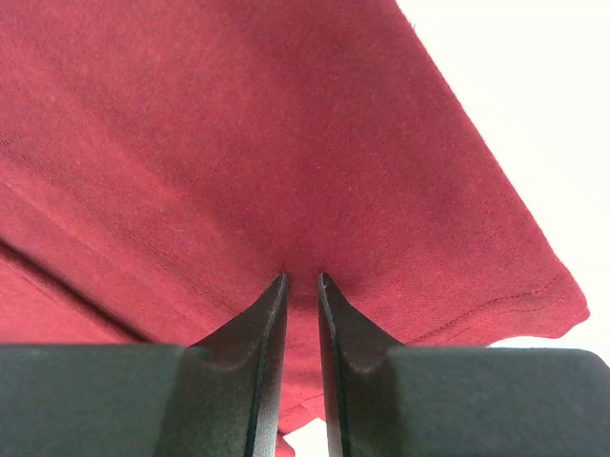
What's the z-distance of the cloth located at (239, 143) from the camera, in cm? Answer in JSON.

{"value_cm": 11.8}

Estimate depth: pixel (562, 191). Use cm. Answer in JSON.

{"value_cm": 12.4}

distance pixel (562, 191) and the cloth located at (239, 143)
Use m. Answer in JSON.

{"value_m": 0.108}

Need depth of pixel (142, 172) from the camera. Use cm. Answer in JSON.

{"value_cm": 12.7}

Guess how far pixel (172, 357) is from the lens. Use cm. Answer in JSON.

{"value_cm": 3.4}

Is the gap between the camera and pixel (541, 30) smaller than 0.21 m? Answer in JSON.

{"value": true}

